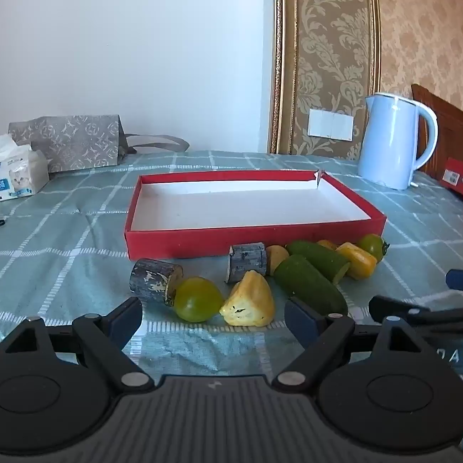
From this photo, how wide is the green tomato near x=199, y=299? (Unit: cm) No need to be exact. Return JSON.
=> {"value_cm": 3}
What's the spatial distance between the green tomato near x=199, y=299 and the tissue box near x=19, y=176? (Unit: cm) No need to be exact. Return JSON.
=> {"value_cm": 44}
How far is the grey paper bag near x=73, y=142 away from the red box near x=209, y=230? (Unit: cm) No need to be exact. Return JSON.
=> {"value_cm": 46}
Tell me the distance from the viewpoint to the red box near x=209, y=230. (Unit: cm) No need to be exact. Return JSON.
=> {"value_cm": 25}
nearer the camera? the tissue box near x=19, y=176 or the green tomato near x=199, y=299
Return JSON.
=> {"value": "green tomato"}
